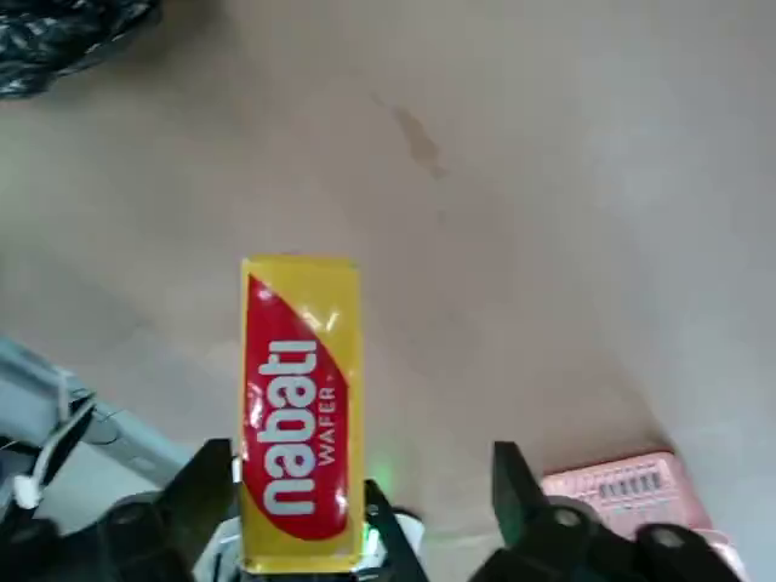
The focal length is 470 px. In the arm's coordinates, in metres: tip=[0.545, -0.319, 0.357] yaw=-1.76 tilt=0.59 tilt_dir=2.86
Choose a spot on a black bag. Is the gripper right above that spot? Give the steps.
Black bag: at (52, 39)
Going straight down, the gripper lands at: (365, 450)
Error right in the picture ≈ -0.290 m
Error up in the picture ≈ 0.054 m
Picture right, in the arm's axes = (cos(yaw), sin(yaw)) = (cos(-1.76), sin(-1.76)) = (-0.188, -0.982)
Picture up, in the arm's axes = (-sin(yaw), cos(yaw)) = (0.982, -0.188)
Move = error right * picture right + error up * picture up = -0.290 * (-0.188, -0.982) + 0.054 * (0.982, -0.188) = (0.108, 0.275) m
New position = tip + move = (0.545, -0.319) + (0.108, 0.275) = (0.653, -0.044) m
Distance to move = sqrt(0.108^2 + 0.275^2) = 0.295 m
Lined up (within 0.02 m)? 0.295 >= 0.02, so no
